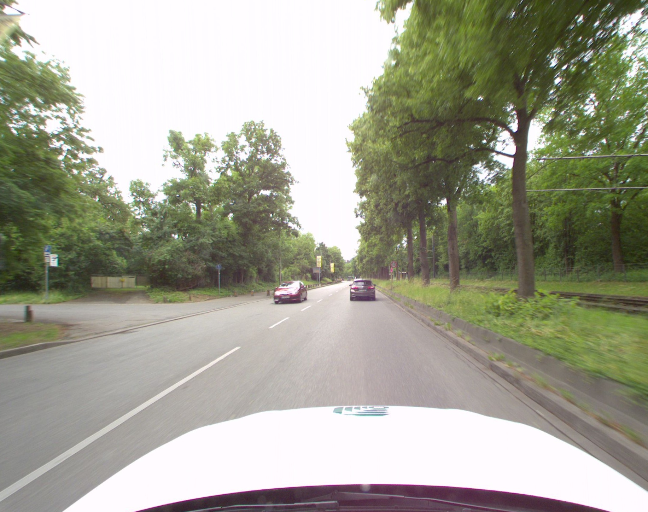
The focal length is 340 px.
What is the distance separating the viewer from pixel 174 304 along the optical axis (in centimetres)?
2456

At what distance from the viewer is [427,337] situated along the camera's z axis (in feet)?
27.7

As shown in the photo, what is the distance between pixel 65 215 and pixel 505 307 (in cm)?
1511

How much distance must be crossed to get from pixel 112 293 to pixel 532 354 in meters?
29.3

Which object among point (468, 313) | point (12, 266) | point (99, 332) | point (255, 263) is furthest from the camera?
point (255, 263)

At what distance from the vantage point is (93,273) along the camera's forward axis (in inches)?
1105

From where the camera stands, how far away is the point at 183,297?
26.8 metres

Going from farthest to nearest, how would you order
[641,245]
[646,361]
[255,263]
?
[255,263] > [641,245] > [646,361]

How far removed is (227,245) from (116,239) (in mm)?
8714

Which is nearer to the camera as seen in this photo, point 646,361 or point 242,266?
point 646,361

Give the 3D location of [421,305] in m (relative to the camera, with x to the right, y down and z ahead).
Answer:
(4.31, 2.15, 14.56)

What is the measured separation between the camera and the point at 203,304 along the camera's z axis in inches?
946

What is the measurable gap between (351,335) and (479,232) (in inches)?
1778

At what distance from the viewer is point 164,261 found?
27.5 meters

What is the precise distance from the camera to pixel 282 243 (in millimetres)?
52084

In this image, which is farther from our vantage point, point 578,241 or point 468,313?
point 578,241

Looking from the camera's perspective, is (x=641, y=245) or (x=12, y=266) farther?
(x=12, y=266)

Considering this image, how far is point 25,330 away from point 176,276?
16.5m

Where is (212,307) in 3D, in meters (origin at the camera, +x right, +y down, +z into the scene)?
(-6.69, 3.14, 21.46)

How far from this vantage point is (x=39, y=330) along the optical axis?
12278 millimetres

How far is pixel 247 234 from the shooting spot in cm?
3846

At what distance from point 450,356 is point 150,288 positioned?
27.4 meters

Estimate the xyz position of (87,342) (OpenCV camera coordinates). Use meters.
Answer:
(-6.45, 2.38, 10.00)
